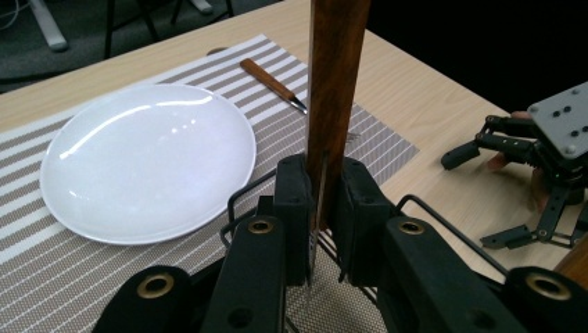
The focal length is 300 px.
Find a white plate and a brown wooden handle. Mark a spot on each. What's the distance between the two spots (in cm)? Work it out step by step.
White plate: at (147, 163), depth ≈ 30.5 cm
Brown wooden handle: at (247, 64), depth ≈ 41.1 cm
Offset across the image ≈ 16.1 cm
Depth offset = 41.1 - 30.5 = 10.6 cm
Total distance = √(offset across the image² + depth offset²) = √(16.1² + 10.6²) = 19.3 cm
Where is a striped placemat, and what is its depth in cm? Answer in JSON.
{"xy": [64, 272], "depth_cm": 24.0}
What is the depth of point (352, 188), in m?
0.085
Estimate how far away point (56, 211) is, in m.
0.252
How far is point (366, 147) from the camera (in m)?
0.353
